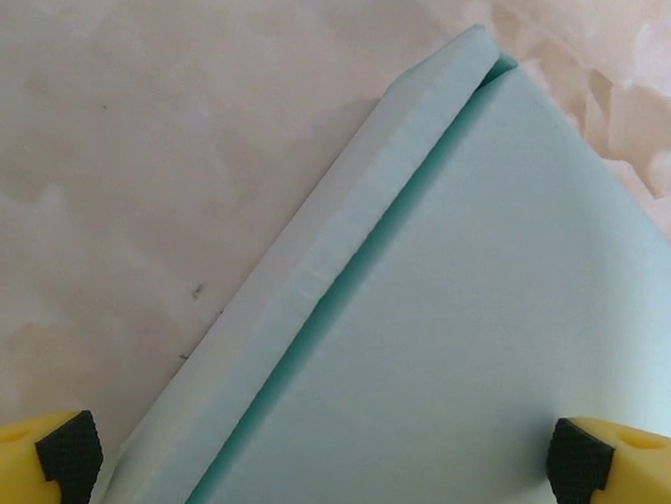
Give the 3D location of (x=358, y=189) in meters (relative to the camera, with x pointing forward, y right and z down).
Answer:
(0.082, 0.004, -0.011)

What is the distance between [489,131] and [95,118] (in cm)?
7.6

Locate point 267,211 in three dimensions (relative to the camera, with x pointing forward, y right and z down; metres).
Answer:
(0.110, -0.015, -0.009)

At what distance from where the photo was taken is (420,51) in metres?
0.12

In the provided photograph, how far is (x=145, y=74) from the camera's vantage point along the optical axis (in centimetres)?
9.8

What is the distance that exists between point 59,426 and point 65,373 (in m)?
0.02

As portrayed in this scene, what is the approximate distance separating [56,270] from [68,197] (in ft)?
0.05

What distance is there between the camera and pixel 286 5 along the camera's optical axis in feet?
0.35

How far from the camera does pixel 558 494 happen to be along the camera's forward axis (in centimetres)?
9.1

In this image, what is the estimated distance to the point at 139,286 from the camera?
0.333 feet

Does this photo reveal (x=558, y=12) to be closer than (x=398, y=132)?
No

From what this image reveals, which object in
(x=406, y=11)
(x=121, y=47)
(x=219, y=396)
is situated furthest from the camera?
(x=406, y=11)

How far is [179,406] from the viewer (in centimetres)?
8.6

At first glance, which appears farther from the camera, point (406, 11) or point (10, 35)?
point (406, 11)

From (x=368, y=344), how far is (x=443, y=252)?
21 mm

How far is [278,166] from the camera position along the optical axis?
0.11 m

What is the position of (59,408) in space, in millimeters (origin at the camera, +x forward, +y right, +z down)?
(98, -58, 33)

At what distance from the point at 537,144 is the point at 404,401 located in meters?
0.05

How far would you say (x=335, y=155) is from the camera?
11.5 cm

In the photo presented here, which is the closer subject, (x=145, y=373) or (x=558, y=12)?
(x=145, y=373)

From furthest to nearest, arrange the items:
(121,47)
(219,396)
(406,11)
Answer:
(406,11), (121,47), (219,396)

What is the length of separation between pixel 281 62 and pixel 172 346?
6.7cm

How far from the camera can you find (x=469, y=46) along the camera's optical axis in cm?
8.8
